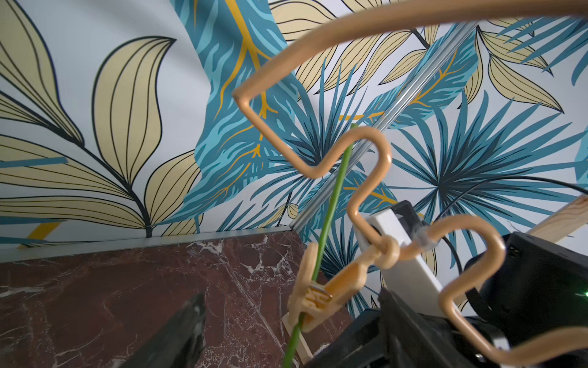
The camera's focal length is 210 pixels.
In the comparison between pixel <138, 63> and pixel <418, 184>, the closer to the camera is pixel <138, 63>.
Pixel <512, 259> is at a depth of 159 mm.
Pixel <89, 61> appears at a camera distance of 225 mm.
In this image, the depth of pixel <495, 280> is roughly 167 mm.
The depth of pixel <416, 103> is 675 mm.
